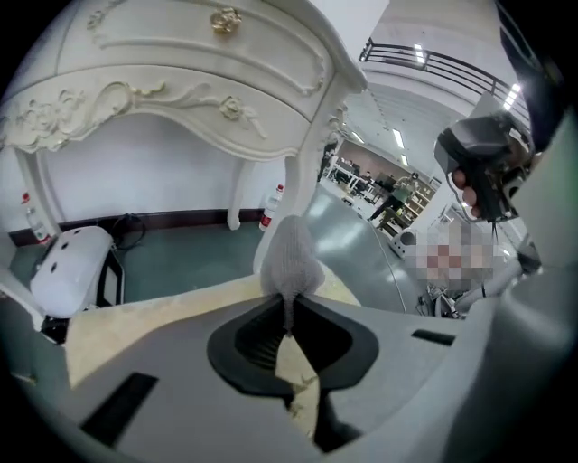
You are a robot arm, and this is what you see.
> Tell me the distance between the camera and point (216, 241). Give it in cm. Round it.
Around 65 cm
> I'd like to know how much farther point (319, 210) is than point (176, 192) from where the camera is. Give it in cm. Round it.
Around 121 cm
> Which is the far one, point (264, 239) or point (368, 290)?
Point (368, 290)
> 170 cm: is point (359, 297) farther than that from the camera? Yes or no?
No
